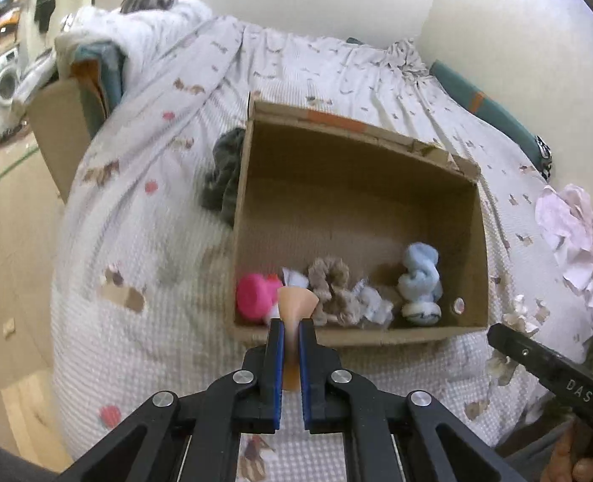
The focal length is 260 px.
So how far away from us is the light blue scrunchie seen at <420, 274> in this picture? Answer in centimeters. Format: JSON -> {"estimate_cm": 26.3}
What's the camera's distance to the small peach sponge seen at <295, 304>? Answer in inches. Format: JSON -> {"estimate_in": 5.0}
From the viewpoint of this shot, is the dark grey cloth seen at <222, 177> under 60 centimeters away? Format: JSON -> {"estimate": true}
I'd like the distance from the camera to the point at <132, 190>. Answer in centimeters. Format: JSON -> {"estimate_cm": 32.0}
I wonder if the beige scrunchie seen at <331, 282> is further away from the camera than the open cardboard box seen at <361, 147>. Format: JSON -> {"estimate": true}
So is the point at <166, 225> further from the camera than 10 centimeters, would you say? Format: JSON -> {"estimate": true}
